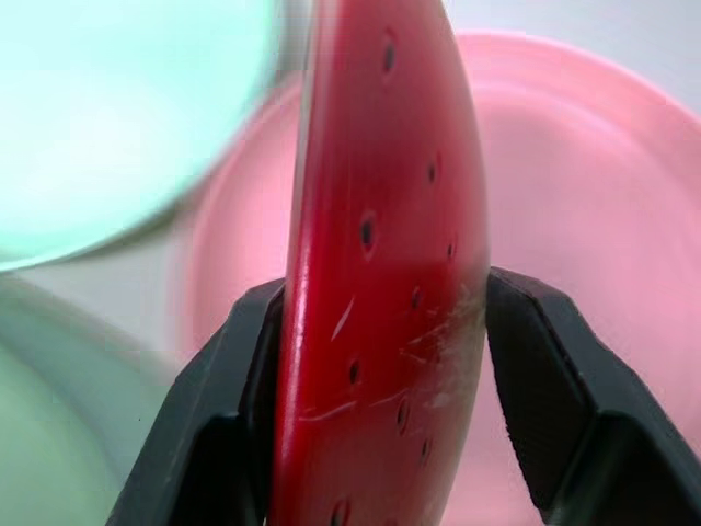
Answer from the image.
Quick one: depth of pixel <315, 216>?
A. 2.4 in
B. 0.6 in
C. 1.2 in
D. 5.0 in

A

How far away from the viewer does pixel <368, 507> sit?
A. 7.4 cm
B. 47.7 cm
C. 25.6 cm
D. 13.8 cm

A

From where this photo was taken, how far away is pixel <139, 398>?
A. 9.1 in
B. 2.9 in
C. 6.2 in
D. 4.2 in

C

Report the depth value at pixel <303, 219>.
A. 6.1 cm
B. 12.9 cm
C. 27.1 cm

A

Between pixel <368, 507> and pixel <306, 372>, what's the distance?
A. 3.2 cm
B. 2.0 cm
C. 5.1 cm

A

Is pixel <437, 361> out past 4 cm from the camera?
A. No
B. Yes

B

